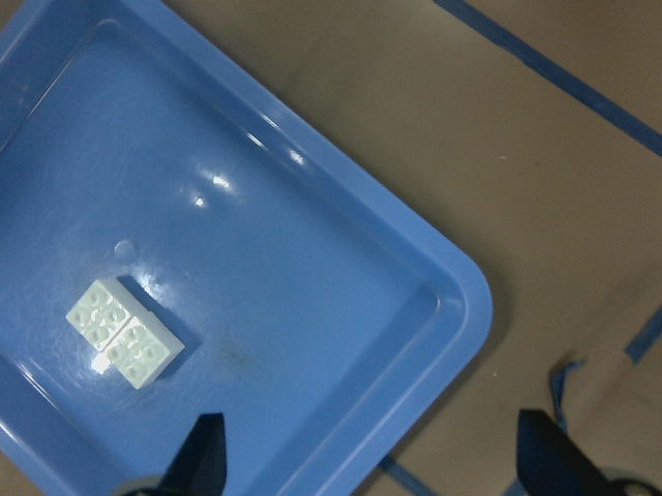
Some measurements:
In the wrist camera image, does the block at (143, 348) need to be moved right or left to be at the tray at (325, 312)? Right
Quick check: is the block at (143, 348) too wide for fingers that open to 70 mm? Nope
